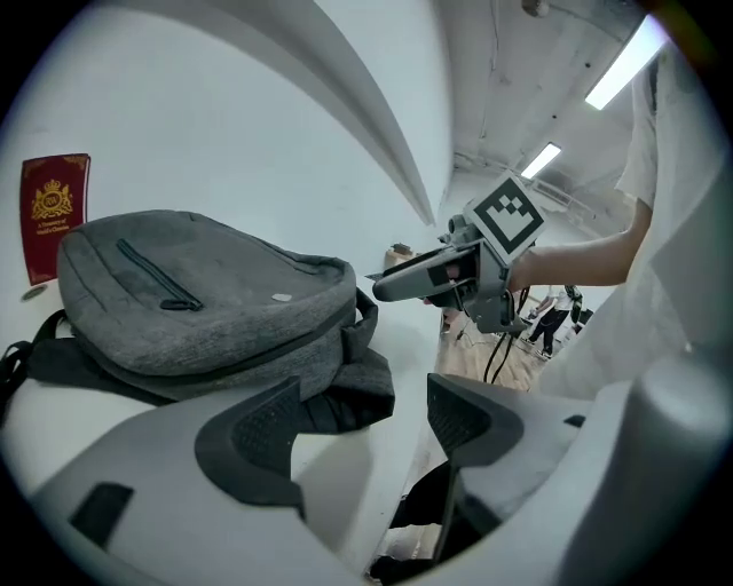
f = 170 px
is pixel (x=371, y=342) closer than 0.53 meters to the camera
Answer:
Yes.
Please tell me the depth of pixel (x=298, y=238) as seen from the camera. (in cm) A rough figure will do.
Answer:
Approximately 70 centimeters.
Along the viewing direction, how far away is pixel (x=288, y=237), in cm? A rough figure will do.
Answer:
Roughly 64 centimeters from the viewpoint.
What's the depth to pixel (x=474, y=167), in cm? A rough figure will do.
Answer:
Looks like 294 centimeters.
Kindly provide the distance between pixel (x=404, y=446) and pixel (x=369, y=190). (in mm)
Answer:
Looks like 1195 millimeters.
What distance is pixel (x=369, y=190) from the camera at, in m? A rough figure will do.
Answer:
Around 1.02 meters.
